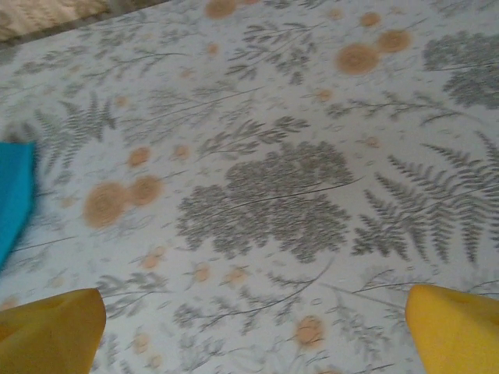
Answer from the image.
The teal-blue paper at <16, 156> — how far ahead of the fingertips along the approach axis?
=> 24.5 centimetres
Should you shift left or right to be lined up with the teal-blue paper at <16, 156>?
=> left
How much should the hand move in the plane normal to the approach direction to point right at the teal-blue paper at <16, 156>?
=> left: 25.7 centimetres, down: 3.7 centimetres
